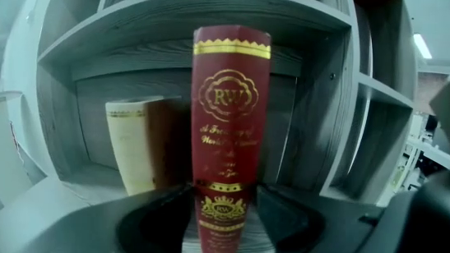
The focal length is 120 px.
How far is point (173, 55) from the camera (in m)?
0.198
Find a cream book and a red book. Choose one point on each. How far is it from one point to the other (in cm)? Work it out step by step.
Cream book: at (143, 126), depth ≈ 10.5 cm
Red book: at (231, 57), depth ≈ 6.5 cm
Offset in the image plane ≈ 9.2 cm
Depth offset = 10.5 - 6.5 = 4.0 cm
Total distance = √(offset in the image plane² + depth offset²) = √(9.2² + 4.0²) = 10.0 cm
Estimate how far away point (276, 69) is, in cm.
20.6
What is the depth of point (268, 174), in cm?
27.9
